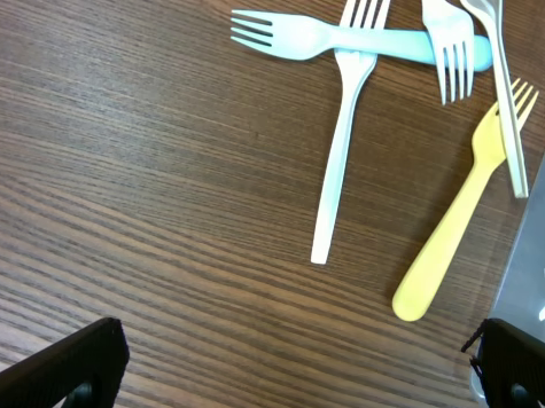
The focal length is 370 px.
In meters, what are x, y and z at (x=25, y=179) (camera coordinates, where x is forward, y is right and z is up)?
(0.212, -0.132, 0.013)

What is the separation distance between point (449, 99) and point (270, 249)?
0.466 ft

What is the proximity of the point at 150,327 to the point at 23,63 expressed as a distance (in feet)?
0.522

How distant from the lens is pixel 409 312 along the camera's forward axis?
21.4 centimetres

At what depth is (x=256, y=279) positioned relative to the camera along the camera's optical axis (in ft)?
0.711

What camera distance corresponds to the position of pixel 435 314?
0.221 m

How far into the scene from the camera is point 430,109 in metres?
0.219

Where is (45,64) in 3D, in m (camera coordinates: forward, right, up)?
(0.211, -0.122, 0.075)

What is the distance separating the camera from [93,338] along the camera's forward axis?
85mm

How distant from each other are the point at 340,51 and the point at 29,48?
0.170 m

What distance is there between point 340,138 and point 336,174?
21 millimetres

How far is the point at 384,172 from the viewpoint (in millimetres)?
219

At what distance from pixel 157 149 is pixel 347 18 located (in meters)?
0.132

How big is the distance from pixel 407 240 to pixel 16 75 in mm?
237

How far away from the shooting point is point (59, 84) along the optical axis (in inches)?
8.33

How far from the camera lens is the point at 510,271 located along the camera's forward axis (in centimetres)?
22.2

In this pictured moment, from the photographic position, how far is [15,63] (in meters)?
0.211

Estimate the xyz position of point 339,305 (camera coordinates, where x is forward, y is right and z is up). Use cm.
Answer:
(21.9, 4.0, -6.0)
